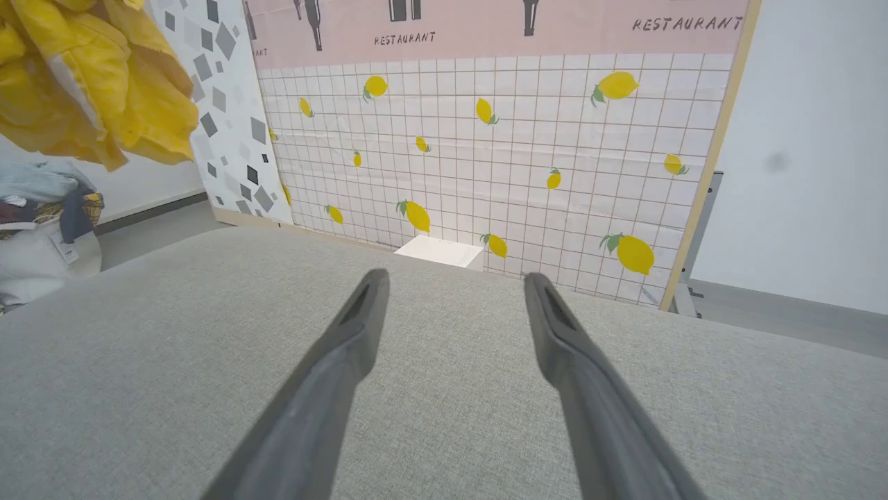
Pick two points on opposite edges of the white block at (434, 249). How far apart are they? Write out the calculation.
Real size: about 23.0 cm
Edges: (406, 243), (482, 259)
Apparent size = sqrt((482 - 406)^2 + (259 - 243)^2) = 78 px
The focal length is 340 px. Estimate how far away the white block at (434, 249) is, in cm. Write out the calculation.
Depth = focal length * real size / apparent size = 340 * 23.0 / 78 = 100.3 cm
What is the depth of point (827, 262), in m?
0.75
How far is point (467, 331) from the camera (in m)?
0.32
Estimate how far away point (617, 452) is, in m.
0.06
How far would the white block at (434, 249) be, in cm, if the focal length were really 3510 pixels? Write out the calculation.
Depth = focal length * real size / apparent size = 3510 * 23.0 / 78 = 1035.0 cm
